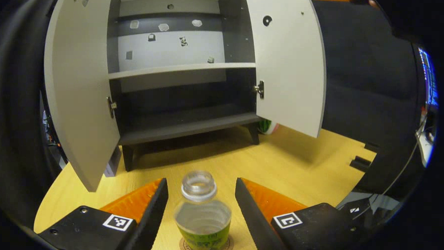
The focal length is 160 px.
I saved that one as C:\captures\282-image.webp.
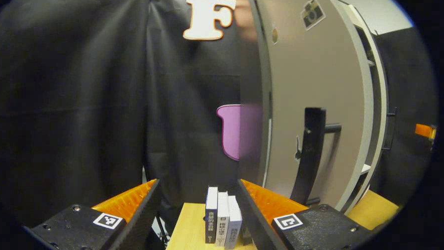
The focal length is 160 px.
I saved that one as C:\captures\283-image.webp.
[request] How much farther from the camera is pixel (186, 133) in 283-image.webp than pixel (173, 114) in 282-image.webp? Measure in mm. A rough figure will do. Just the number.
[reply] 103
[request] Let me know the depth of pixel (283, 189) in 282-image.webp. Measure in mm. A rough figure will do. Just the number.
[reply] 355
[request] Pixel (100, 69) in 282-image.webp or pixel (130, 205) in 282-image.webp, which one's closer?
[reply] pixel (130, 205) in 282-image.webp
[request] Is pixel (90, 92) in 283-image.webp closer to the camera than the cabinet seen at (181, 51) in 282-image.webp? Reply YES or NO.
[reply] YES
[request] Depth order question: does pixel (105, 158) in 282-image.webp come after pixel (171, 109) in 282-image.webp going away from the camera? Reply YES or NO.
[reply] NO
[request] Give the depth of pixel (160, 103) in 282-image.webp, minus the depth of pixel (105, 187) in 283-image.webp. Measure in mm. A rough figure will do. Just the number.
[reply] 288
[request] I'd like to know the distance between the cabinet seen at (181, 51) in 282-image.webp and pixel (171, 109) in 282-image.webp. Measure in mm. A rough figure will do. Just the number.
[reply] 295
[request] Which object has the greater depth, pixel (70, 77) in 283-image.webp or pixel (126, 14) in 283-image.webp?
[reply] pixel (126, 14) in 283-image.webp
